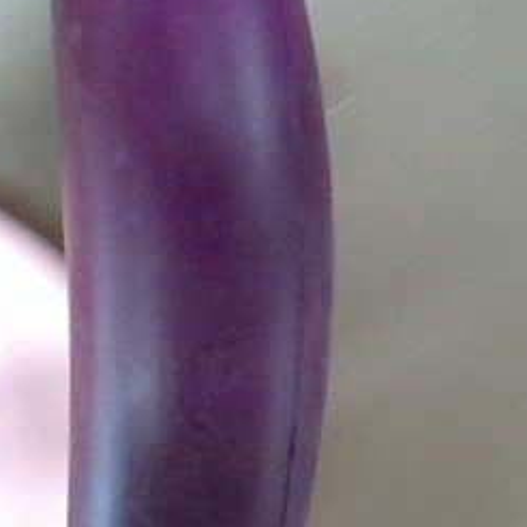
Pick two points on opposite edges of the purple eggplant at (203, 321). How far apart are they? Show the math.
True span ~ 3.9 cm
Opposite edges: (71, 324), (328, 320)
Span in the image = sqrt((328 - 71)**2 + (324 - 320)**2) = 257 px
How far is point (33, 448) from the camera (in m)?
0.232
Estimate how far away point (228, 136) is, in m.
0.113
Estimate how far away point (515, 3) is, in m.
0.218
